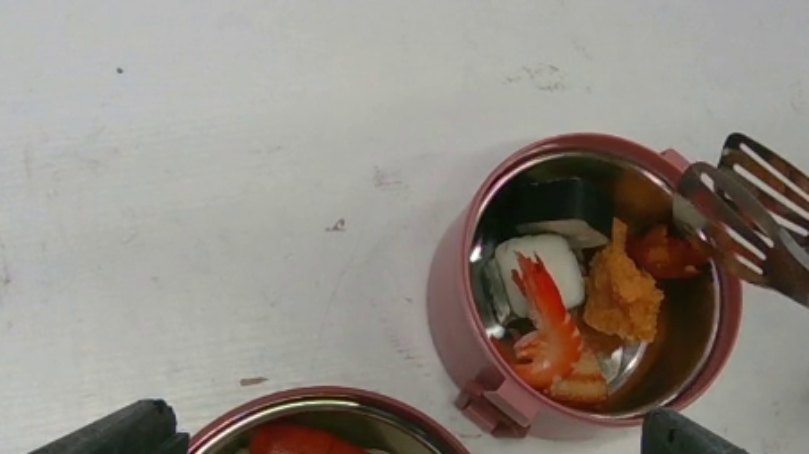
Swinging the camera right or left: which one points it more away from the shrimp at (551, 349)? left
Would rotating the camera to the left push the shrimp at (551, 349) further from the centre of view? yes
